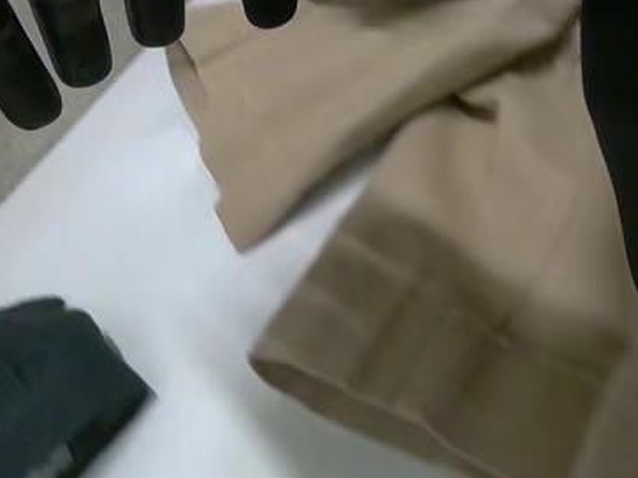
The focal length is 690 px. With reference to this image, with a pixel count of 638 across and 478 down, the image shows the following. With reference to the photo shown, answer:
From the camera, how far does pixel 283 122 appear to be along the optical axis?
0.330 metres

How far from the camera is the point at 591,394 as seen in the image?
174 millimetres

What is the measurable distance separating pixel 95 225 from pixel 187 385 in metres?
0.212

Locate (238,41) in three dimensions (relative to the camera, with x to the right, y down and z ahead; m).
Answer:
(-0.053, -0.128, 0.455)

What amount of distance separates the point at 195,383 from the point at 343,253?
0.091 metres

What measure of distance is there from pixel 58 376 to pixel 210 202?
133mm

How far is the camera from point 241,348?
280 mm

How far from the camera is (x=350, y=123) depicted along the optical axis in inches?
11.42

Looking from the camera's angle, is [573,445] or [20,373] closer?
[573,445]

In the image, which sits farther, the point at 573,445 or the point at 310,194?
the point at 310,194

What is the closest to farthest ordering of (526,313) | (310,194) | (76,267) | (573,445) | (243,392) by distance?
(573,445), (526,313), (243,392), (310,194), (76,267)

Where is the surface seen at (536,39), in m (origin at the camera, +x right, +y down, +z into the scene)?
(0.079, -0.072, 0.258)

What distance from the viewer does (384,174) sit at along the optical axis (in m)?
0.269

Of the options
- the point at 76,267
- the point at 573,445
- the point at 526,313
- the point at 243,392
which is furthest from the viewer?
the point at 76,267

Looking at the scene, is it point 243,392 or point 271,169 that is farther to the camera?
point 271,169

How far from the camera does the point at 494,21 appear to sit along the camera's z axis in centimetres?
25.9

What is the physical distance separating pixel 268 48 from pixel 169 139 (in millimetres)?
103

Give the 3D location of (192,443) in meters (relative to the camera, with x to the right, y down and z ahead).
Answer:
(-0.049, 0.079, 0.260)

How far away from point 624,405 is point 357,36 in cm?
22.2

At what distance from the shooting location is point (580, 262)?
8.08 inches

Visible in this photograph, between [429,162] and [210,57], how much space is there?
23.8 centimetres

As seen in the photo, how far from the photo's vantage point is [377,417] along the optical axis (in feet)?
0.672

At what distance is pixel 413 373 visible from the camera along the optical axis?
0.199 m
